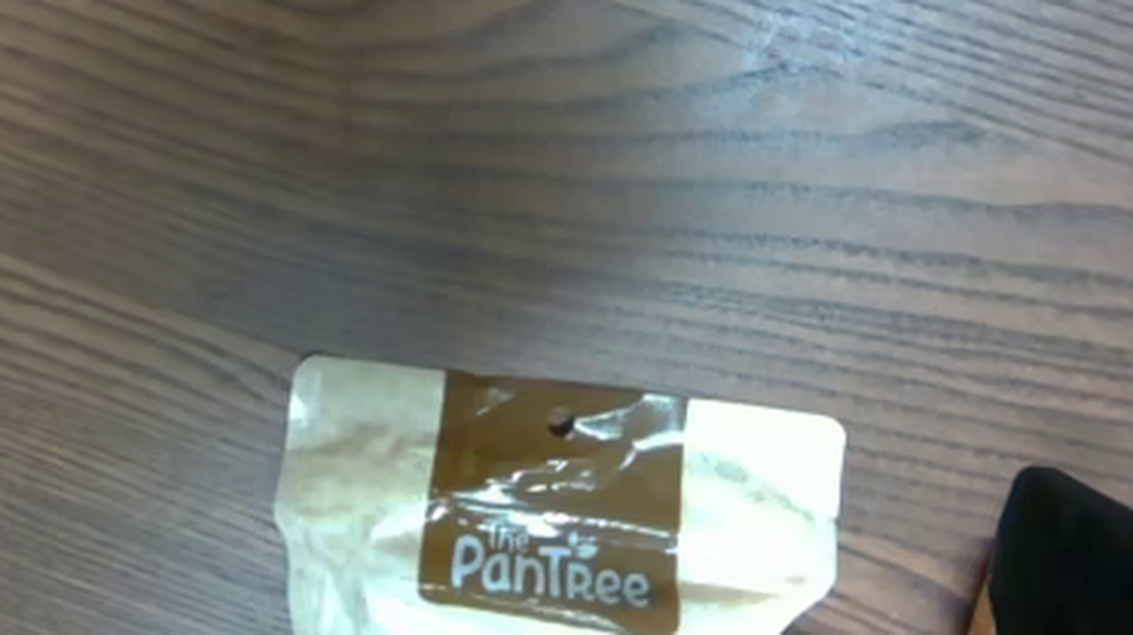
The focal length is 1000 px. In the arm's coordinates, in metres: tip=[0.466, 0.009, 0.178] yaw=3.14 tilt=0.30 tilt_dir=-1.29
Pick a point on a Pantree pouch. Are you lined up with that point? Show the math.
Pantree pouch: pixel (560, 538)
Going straight down, the gripper lands at: (509, 187)
Offset right in the image ~ 0.016 m
Offset up in the image ~ -0.094 m
Image right, in the arm's axes = (cos(yaw), sin(yaw)) = (cos(3.14), sin(3.14)) = (-1.000, 0.002)
Image up, in the arm's axes = (-sin(yaw), cos(yaw)) = (-0.002, -1.000)
Move = offset right * image right + offset up * image up = 0.016 * (-1.000, 0.002) + (-0.094) * (-0.002, -1.000) = (-0.016, 0.094) m
Target = tip + move = (0.466, 0.009) + (-0.016, 0.094) = (0.450, 0.103) m
Distance to move = sqrt((-0.016)**2 + 0.094**2) = 0.095 m
Lined up (within 0.02 m)? 0.095 >= 0.02, so no
